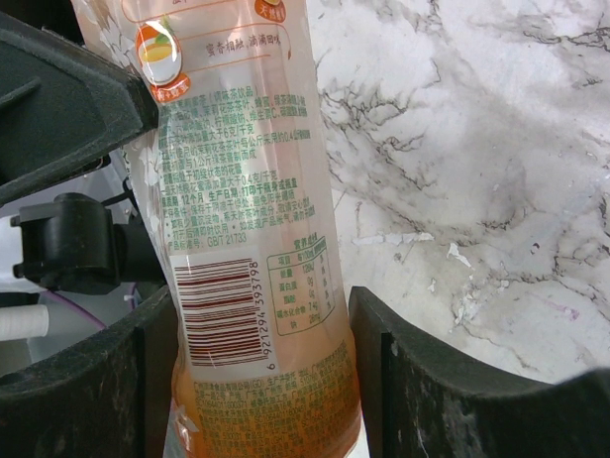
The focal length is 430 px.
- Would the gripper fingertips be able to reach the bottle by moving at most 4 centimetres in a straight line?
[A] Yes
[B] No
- B
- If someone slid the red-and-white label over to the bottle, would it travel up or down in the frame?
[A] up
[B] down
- A
